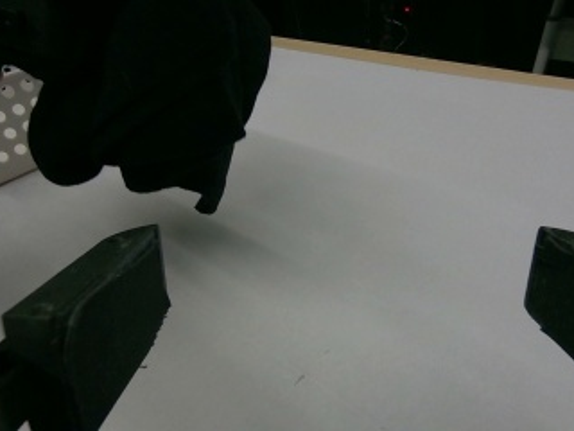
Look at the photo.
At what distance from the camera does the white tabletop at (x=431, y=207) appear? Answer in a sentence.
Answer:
The depth of the white tabletop at (x=431, y=207) is 26.5 cm.
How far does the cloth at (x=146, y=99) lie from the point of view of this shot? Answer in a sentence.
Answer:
Looking through the camera, the cloth at (x=146, y=99) is about 16.7 cm away.
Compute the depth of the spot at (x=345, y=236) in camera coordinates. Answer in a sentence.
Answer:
The depth of the spot at (x=345, y=236) is 25.3 cm.
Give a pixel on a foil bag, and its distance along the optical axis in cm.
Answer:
I don't see a foil bag.
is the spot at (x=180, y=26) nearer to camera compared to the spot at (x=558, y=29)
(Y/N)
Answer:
Y
